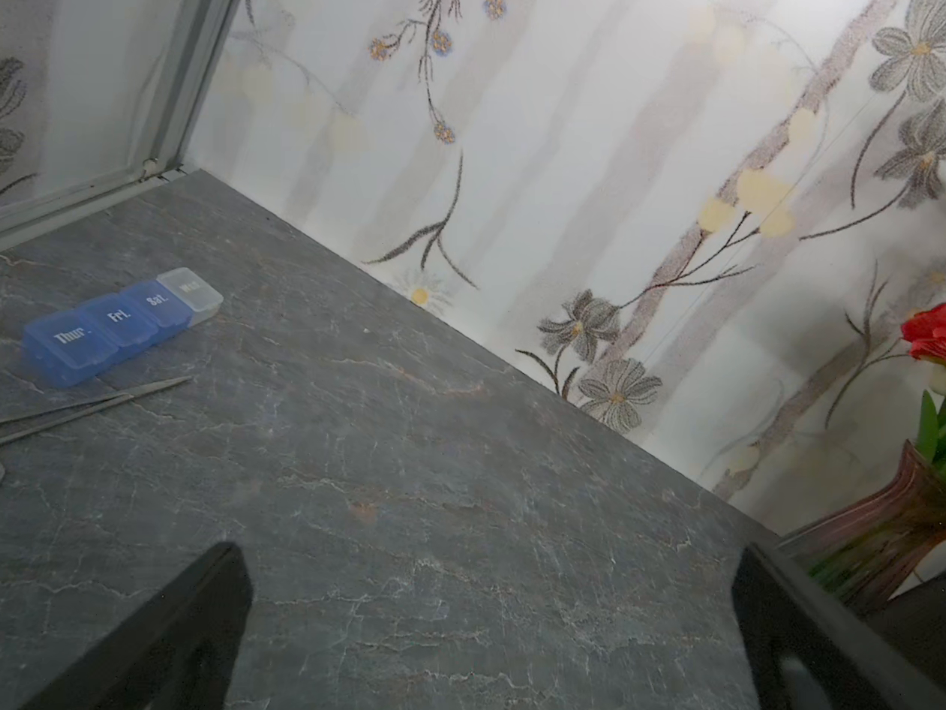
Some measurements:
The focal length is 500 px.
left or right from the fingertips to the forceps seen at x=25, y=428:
left
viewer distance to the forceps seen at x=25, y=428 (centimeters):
25.4
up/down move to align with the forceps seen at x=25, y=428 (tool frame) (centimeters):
8.8 down
